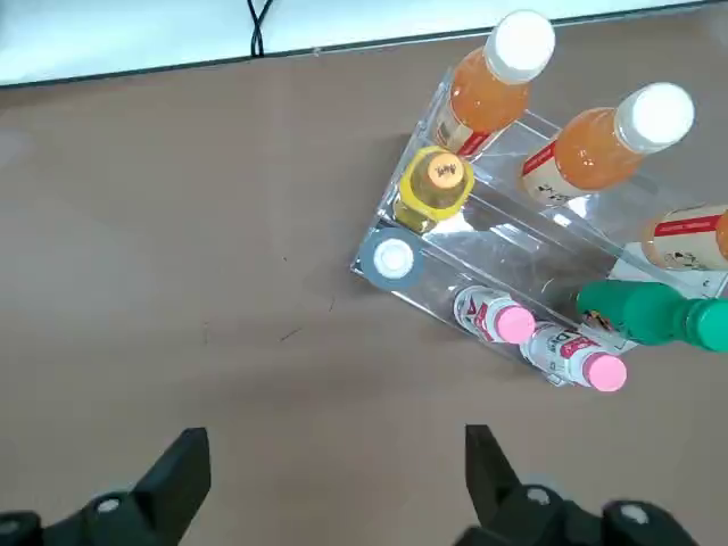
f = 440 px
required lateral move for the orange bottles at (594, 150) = right
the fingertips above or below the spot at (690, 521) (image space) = above
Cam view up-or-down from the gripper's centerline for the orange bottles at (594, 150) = up
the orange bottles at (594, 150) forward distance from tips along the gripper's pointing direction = 18 centimeters
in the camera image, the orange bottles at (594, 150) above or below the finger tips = above
